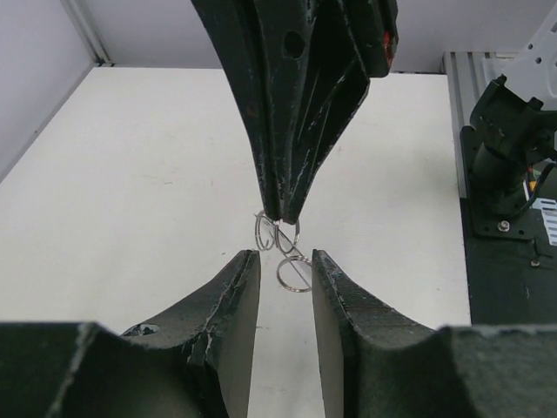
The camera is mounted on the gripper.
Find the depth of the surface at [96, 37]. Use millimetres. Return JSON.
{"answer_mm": 776}

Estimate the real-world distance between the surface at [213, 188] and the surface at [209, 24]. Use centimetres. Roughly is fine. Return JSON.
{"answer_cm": 41}

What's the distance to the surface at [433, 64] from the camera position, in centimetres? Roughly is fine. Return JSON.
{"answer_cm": 71}

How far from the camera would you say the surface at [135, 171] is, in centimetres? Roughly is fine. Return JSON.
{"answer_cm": 60}

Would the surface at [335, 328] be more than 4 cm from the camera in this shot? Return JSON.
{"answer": true}

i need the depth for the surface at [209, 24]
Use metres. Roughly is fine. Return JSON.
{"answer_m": 0.15}

